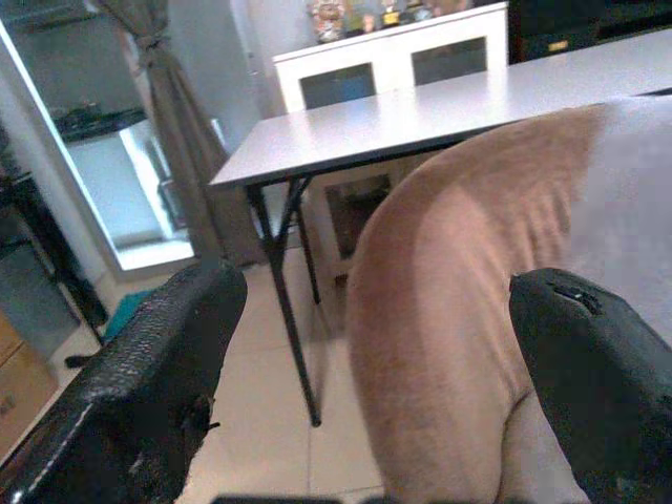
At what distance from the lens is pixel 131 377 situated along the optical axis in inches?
2.39

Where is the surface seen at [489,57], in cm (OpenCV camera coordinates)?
(42.9, -56.1, 124.2)

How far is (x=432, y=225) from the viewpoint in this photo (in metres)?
0.549

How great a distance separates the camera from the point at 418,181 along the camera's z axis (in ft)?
2.042

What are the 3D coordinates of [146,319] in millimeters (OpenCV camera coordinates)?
(-32, 11, 69)

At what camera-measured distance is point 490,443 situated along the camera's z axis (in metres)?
0.473

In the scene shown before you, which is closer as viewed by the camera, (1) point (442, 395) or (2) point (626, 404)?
(2) point (626, 404)

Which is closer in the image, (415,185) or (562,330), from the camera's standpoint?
(562,330)

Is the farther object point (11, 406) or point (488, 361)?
point (11, 406)

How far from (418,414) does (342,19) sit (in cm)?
137.6

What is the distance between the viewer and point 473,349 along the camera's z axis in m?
0.494

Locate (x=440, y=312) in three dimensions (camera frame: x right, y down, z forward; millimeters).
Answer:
(109, 68, 476)

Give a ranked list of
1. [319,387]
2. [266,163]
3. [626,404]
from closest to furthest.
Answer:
[626,404] < [266,163] < [319,387]

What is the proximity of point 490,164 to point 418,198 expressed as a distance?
0.417 ft

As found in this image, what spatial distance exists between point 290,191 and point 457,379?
642mm

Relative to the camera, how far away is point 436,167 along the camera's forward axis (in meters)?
0.638

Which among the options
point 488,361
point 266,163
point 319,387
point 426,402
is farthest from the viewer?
point 319,387

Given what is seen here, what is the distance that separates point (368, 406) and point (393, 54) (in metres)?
1.087

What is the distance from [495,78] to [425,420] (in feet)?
3.189

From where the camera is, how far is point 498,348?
0.551 meters

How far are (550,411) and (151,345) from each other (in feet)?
0.236

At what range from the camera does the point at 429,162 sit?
0.663 m

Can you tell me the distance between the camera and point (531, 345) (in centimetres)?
9.2
